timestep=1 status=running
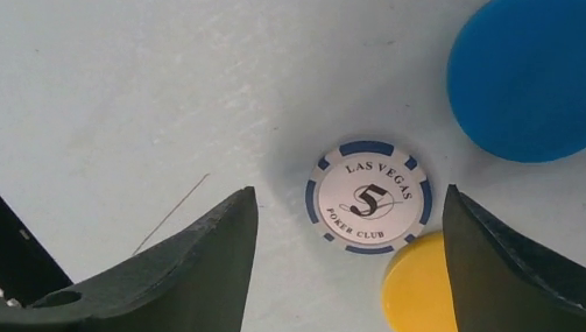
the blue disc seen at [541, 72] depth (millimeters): 128
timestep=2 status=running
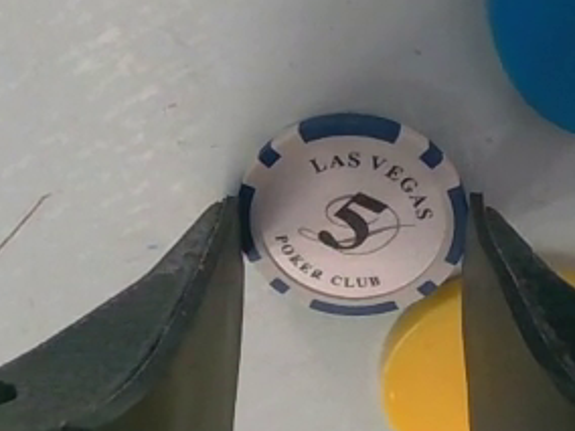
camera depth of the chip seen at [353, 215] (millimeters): 150
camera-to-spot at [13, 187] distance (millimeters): 155
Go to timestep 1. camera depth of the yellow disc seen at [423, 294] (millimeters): 167
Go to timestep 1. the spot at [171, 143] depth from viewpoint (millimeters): 166
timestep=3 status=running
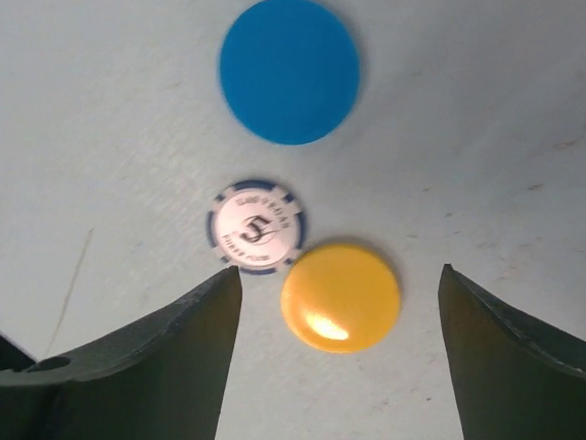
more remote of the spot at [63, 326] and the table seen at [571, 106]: spot at [63, 326]
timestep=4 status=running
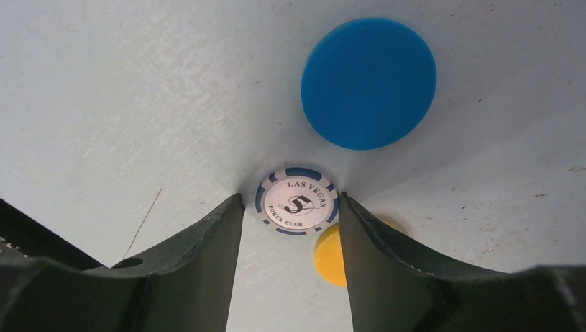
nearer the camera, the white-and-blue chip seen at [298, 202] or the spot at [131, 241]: white-and-blue chip seen at [298, 202]
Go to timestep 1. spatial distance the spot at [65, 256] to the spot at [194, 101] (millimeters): 84
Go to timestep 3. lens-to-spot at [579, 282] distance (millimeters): 172
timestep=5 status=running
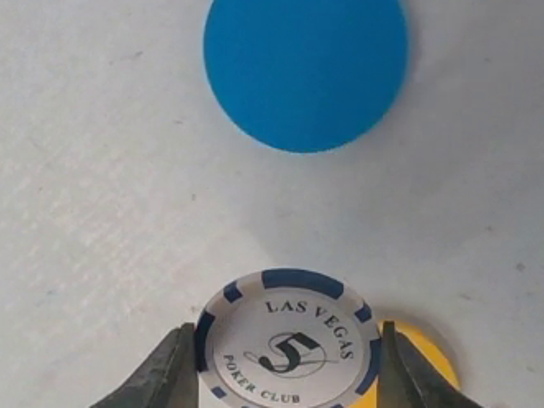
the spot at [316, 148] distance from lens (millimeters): 182
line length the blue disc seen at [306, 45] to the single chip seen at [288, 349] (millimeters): 76
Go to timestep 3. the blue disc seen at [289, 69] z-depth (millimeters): 158
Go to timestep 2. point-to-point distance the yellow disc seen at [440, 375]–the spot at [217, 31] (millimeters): 77
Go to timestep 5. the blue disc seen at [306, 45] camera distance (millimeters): 178
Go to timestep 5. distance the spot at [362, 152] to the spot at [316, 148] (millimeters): 13
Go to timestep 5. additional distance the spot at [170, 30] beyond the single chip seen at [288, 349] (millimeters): 36
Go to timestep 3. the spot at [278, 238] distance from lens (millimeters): 180
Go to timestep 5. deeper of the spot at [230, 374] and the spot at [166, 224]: spot at [166, 224]
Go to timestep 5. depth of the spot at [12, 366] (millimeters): 201
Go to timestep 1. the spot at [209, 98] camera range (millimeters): 156
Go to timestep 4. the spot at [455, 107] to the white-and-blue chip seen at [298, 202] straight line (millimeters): 78
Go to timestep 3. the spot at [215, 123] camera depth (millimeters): 172
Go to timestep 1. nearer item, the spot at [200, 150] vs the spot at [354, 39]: spot at [354, 39]
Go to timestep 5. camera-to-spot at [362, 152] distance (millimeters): 185
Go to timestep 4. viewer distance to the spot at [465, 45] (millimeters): 110
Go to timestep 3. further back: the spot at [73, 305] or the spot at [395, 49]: spot at [73, 305]
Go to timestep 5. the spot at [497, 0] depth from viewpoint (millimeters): 177
